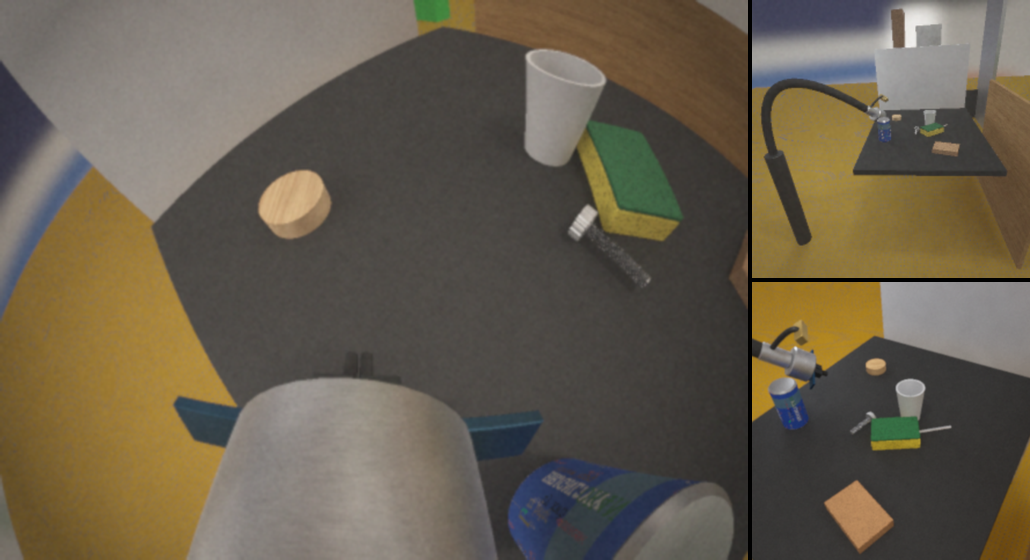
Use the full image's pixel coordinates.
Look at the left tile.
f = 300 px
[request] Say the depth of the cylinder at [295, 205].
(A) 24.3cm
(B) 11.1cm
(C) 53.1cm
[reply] (A) 24.3cm
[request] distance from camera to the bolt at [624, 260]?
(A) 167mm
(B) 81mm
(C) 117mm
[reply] (A) 167mm
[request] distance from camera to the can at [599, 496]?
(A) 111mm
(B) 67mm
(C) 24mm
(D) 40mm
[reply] (B) 67mm
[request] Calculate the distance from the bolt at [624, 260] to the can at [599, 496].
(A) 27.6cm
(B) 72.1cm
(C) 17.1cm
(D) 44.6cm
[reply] (C) 17.1cm
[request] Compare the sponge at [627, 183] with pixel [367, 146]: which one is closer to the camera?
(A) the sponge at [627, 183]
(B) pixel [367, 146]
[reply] (A) the sponge at [627, 183]
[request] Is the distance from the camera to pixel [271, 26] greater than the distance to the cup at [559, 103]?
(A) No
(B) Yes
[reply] (B) Yes
